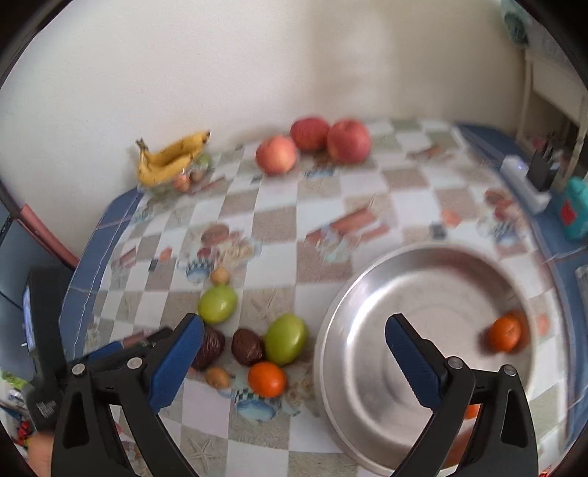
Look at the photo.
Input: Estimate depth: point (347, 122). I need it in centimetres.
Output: around 31.0 cm
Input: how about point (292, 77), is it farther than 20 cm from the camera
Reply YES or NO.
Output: YES
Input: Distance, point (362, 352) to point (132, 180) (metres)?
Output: around 0.762 m
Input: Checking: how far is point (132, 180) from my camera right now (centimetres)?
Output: around 56.3 cm
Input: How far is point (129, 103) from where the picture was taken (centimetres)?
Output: around 36.5 cm
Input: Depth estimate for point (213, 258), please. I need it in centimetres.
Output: around 30.6 cm
